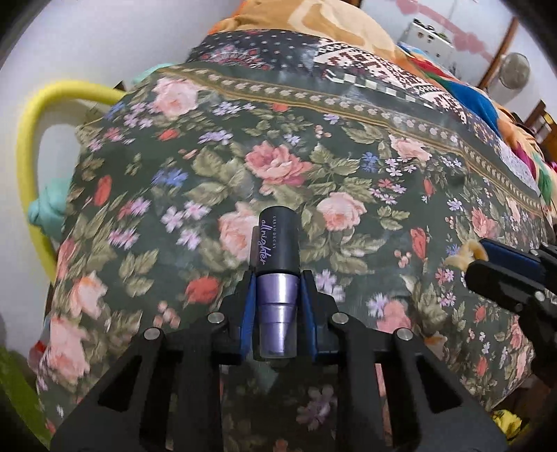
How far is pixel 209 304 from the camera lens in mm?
112

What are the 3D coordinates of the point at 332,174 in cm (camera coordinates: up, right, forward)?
(4.3, 4.7, 17.9)

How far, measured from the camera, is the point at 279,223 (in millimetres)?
126

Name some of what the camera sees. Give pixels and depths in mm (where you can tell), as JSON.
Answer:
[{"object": "floral bedspread", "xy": [208, 156], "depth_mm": 154}, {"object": "teal cloth", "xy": [45, 208]}, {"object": "dark cap", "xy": [277, 250], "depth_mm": 117}, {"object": "ring", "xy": [465, 255]}, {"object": "yellow foam tube", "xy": [31, 138]}]

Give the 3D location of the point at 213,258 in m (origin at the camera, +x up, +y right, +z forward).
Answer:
(-0.021, -0.039, 0.124)

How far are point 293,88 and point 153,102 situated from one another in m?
0.166

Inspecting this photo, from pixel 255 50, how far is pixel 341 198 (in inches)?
9.60

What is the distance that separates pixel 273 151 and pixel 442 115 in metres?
0.259

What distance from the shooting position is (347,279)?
127mm

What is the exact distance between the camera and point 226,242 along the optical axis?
0.132 metres

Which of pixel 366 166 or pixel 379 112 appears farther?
pixel 379 112

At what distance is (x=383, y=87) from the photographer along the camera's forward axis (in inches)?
8.66

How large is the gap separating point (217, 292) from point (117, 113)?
0.680 feet

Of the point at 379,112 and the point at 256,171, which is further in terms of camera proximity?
the point at 379,112

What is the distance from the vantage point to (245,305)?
0.290ft

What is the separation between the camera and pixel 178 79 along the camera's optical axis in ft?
0.594

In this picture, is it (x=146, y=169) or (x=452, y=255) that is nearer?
(x=146, y=169)

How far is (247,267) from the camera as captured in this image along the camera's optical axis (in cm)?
13.2
